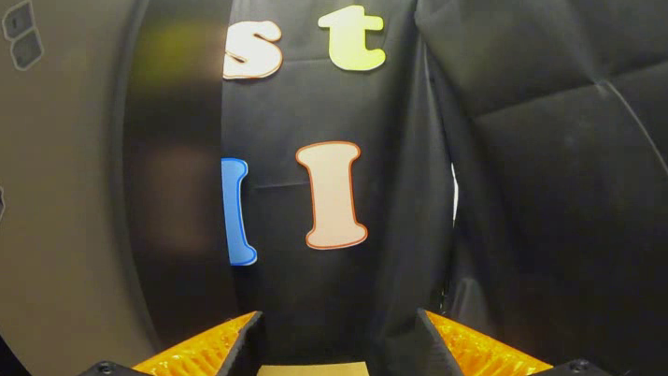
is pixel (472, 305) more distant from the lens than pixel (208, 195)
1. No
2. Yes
2
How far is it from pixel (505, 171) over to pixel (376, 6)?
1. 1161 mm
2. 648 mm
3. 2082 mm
2
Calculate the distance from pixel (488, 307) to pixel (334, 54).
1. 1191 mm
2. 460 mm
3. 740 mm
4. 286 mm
3
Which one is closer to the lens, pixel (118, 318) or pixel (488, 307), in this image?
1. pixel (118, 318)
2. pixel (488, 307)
1
